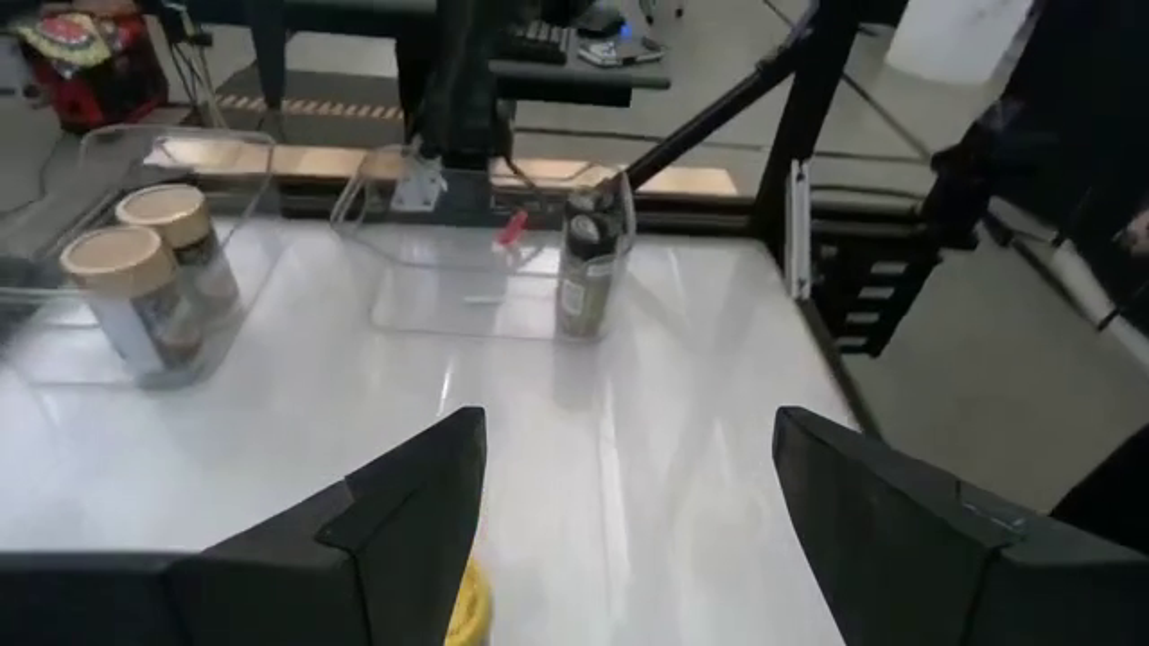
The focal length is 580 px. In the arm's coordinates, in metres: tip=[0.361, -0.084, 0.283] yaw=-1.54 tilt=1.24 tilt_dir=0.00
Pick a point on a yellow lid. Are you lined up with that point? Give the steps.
Yellow lid: pixel (476, 616)
Going straight down, the gripper lands: below the picture
Gap right in the picture ≈ -0.039 m
Gap up in the picture ≈ 0.043 m
Picture right, in the arm's axes = (cos(yaw), sin(yaw)) = (cos(-1.54), sin(-1.54)) = (0.031, -1.000)
Picture up, in the arm's axes = (-sin(yaw), cos(yaw)) = (1.000, 0.031)
Move = gap right * picture right + gap up * picture up = -0.039 * (0.031, -1.000) + 0.043 * (1.000, 0.031) = (0.042, 0.040) m
Goal = tip + move = (0.361, -0.084) + (0.042, 0.040) = (0.403, -0.044) m
Distance to move = sqrt(0.042^2 + 0.040^2) = 0.058 m
Lined up (within 0.02 m)? 0.058 >= 0.02, so no
